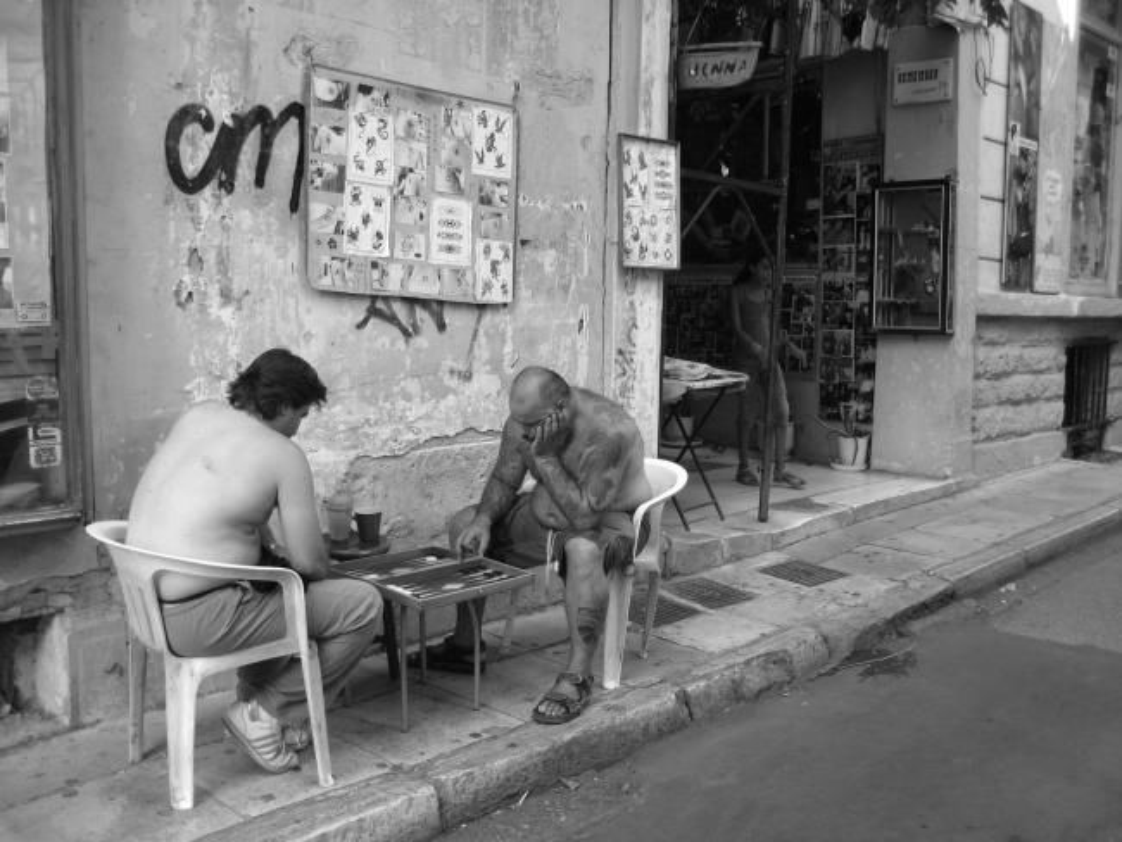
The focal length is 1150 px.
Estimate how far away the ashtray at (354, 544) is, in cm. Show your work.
Opposite edges: (329, 549), (389, 539)
Physical size ≈ 24.0 cm
Size in pixels = √((389 − 329)² + (549 − 539)²) = 61 px
Distance from the camera = focal length × physical size / size in pixels = 1150 × 24.0 / 61 = 452.5 cm
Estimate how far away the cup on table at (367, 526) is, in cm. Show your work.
Opposite edges: (368, 510), (368, 546)
Physical size ≈ 14.5 cm
Size in pixels = 546 − 510 = 36 px
Distance from the camera = focal length × physical size / size in pixels = 1150 × 14.5 / 36 = 463.2 cm
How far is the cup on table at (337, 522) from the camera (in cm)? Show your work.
Opposite edges: (337, 497), (340, 543)
Physical size ≈ 18.6 cm
Size in pixels = √((340 − 337)² + (543 − 497)²) = 46 px
Distance from the camera = focal length × physical size / size in pixels = 1150 × 18.6 / 46 = 465.0 cm
